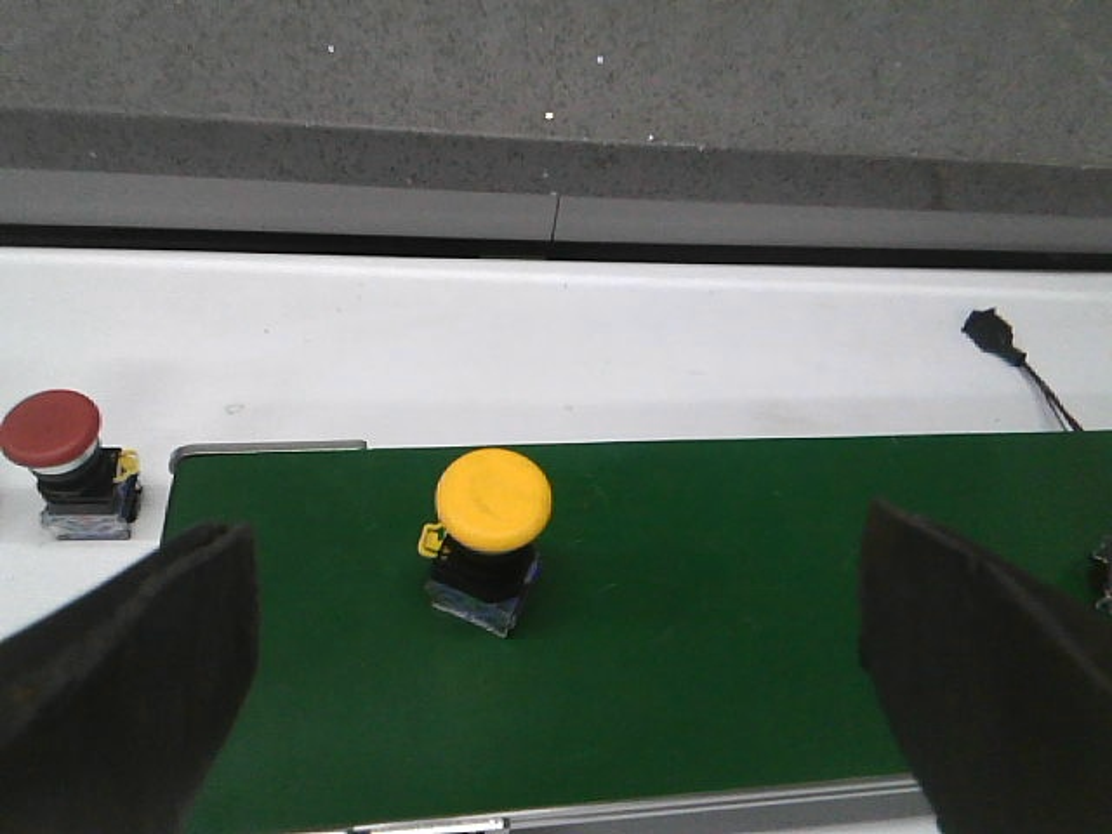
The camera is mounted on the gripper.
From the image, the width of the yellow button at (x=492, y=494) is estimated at 0.037 metres.
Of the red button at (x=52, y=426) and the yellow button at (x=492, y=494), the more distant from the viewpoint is the red button.
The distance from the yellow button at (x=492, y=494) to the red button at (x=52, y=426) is 0.200 metres.
